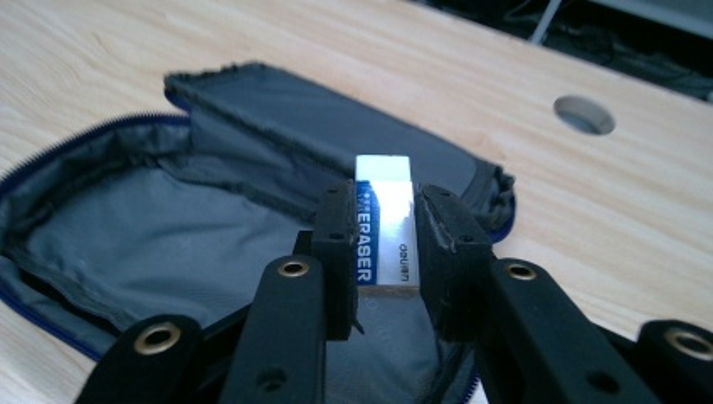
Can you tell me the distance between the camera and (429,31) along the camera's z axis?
36.3 cm

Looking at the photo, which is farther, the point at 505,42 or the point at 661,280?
the point at 505,42

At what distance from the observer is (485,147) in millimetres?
270

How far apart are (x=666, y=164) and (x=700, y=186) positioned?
25 mm

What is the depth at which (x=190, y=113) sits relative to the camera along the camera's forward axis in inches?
8.33

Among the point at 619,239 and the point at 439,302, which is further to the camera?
the point at 619,239

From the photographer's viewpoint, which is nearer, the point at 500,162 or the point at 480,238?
the point at 480,238

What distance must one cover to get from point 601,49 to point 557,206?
5.450ft

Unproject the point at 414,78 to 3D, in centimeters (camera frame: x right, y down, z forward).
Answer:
(5.0, -10.6, 31.4)

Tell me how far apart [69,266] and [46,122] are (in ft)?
0.464

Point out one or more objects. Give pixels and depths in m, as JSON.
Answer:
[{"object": "open grey pencil case", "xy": [133, 244], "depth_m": 0.186}]

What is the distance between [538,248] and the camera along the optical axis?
0.220 m

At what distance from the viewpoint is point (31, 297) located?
137 millimetres

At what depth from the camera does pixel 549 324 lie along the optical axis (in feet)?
0.188

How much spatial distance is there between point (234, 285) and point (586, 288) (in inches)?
7.59

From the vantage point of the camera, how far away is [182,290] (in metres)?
0.174

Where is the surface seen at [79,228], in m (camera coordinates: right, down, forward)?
(-0.140, 0.013, 0.184)

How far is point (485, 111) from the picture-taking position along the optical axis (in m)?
0.295
